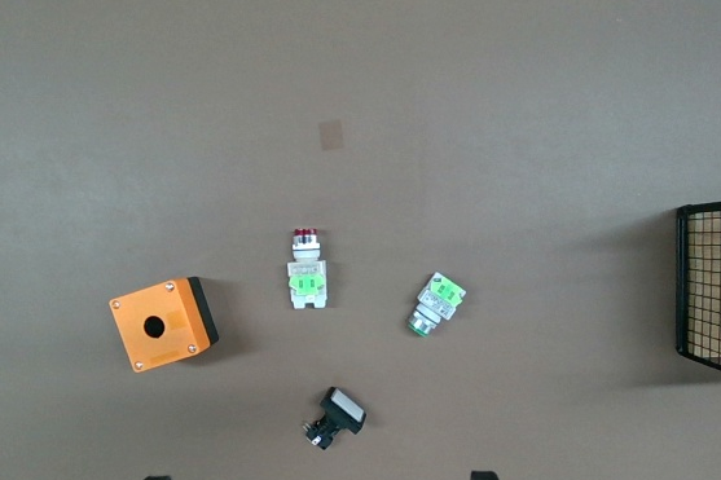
[request] For a two-finger grasp, how wide is the orange-faced box? Say it as you would aloud.
[reply] Nine centimetres.
